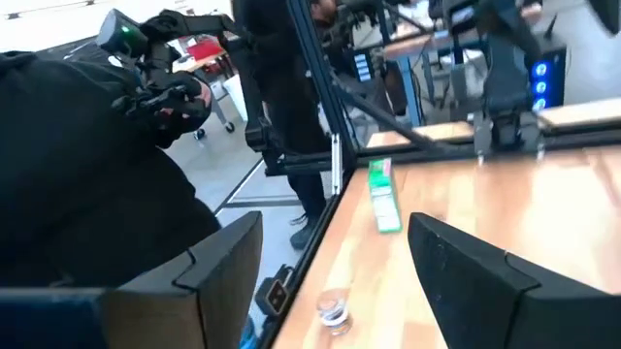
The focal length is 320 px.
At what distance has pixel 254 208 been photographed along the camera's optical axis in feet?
8.185

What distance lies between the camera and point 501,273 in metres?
0.064

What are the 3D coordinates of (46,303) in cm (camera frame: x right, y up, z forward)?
(-2.9, -1.4, 3.4)

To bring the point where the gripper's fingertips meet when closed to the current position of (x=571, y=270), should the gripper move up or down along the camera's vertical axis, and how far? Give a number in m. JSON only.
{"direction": "down", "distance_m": 0.114}

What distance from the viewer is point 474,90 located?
7.814ft

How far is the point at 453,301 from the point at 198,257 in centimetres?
6.4

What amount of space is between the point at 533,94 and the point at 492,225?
10.53 inches

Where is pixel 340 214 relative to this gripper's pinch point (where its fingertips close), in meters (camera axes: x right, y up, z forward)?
(0.058, -0.075, 0.593)

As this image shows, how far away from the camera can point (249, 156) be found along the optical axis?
11.451 feet

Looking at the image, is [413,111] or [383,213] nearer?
[383,213]

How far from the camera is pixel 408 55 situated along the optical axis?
6.005 ft

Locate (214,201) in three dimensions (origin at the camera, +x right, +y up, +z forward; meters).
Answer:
(-0.859, -0.259, 2.871)

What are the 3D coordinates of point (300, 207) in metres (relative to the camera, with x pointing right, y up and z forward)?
(-0.064, -0.254, 2.280)

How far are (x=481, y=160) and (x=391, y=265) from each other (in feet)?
1.079

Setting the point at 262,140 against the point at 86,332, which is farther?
the point at 262,140

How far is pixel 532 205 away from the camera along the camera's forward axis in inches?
21.08

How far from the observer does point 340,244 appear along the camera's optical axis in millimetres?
621

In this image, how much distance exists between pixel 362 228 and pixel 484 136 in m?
0.356

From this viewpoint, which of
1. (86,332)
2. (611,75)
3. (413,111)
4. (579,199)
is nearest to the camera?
(86,332)

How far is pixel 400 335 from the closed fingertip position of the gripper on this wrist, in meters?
0.397

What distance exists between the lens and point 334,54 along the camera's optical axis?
2122 millimetres

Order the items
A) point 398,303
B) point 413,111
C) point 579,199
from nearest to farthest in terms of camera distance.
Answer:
point 398,303, point 579,199, point 413,111

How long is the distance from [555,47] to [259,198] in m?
2.303

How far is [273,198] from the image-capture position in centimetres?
253.7

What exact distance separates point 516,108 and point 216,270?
70.6 centimetres

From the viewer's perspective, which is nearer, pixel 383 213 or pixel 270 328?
pixel 270 328

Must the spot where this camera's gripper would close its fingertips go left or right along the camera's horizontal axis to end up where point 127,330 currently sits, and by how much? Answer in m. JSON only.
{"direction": "left", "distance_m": 0.033}
